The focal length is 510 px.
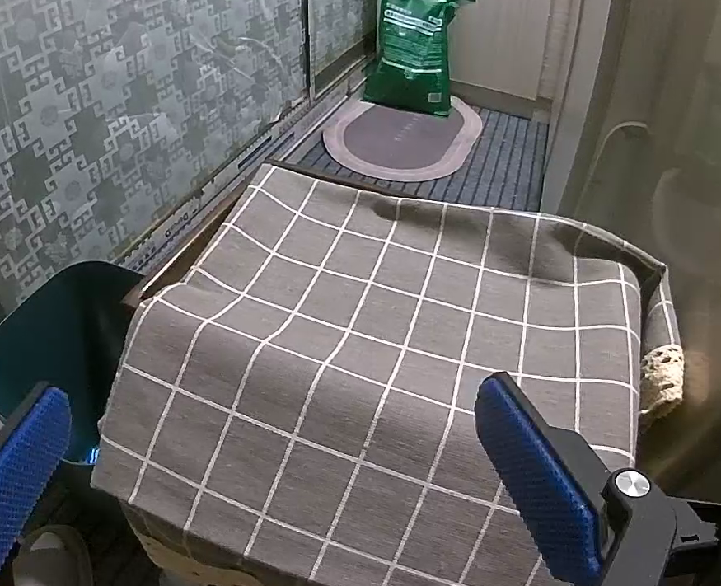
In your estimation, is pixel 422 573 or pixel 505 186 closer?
pixel 422 573

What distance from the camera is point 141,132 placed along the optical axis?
2.230 ft

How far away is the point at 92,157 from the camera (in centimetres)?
60.6

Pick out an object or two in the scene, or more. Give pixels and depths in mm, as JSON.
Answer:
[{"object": "grey checked cloth", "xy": [380, 355], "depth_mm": 266}]

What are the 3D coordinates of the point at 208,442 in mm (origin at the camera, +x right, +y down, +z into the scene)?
(-71, 74, 230)

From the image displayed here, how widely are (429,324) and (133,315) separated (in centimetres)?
16.5

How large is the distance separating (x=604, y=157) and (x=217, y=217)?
0.500 m

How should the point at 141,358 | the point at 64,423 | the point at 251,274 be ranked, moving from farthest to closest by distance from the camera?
the point at 251,274 > the point at 141,358 > the point at 64,423

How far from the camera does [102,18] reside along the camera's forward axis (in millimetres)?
521

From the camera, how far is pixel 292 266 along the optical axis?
31.3cm

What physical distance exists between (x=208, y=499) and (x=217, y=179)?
802 millimetres

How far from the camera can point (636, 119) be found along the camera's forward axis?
1.718ft

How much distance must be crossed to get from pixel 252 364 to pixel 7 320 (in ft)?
1.251

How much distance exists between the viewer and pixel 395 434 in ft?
0.731

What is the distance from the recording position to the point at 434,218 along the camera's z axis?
340 mm

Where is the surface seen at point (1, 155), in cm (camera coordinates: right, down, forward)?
(-40.8, -15.2, 45.7)

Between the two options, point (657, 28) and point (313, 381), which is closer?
point (313, 381)

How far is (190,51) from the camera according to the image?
0.715 m
